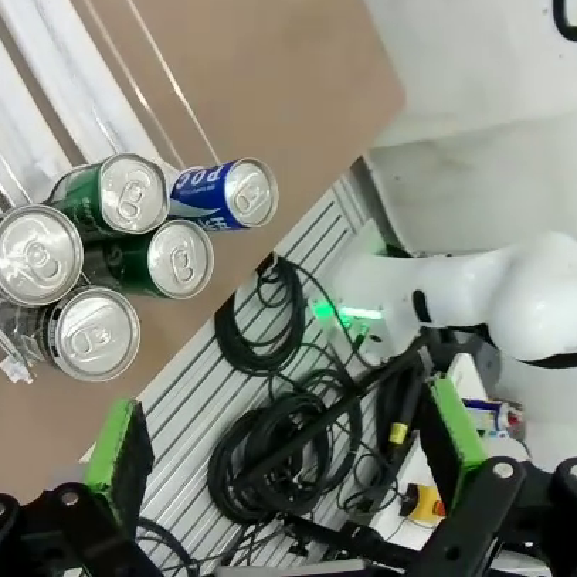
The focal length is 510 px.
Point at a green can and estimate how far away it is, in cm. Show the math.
Location: (116, 197)
Endpoints: (101, 163), (115, 236)
Apparent size = sqrt((115 - 101)**2 + (236 - 163)**2) = 74 px
Actual size ~ 4.4 cm
Distance from the camera = focal length * actual size / apparent size = 510 * 4.4 / 74 = 30.3 cm
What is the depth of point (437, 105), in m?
1.818
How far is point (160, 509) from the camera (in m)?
0.605
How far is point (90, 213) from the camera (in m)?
0.290
